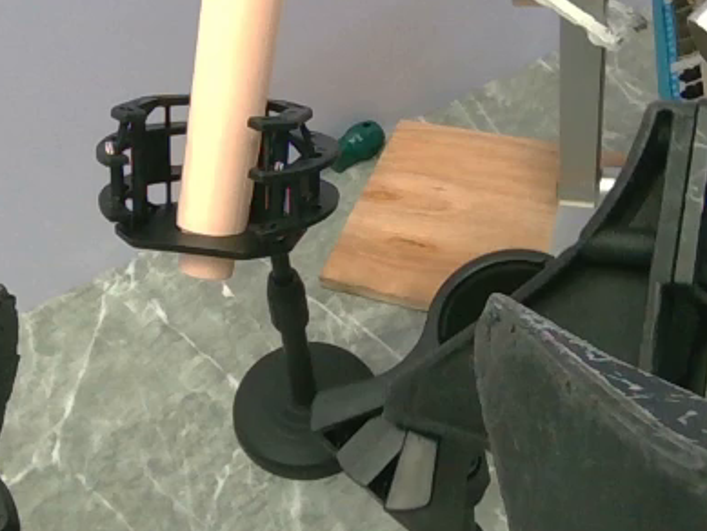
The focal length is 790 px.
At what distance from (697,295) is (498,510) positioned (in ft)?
1.190

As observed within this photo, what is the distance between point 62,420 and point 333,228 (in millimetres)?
282

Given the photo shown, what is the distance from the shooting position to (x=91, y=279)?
693 mm

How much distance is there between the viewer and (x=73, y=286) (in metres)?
0.688

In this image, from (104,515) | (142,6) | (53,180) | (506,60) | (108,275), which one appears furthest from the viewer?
(506,60)

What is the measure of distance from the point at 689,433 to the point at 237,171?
25.9 centimetres

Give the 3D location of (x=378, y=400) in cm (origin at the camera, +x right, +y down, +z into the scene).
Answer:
(0.8, 4.5, 26.8)

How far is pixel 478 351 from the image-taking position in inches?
5.93

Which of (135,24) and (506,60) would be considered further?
(506,60)

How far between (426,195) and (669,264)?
1.718 ft

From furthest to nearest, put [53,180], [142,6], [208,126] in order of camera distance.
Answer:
[53,180] → [142,6] → [208,126]

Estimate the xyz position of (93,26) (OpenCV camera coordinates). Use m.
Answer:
(-0.196, -0.180, 0.566)

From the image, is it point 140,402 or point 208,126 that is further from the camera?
point 140,402

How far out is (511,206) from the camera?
2.291ft

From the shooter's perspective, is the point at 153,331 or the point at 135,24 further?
the point at 153,331

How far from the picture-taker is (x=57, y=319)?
0.664 meters

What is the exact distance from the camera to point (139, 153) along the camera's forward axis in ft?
1.091

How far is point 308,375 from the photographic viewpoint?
547 millimetres

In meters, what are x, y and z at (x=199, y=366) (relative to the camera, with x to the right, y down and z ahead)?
(-0.123, 0.080, 0.621)

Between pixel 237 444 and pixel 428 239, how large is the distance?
0.238 m

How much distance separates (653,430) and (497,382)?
0.051m

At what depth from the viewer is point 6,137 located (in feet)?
1.891

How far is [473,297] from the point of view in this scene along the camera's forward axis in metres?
0.274
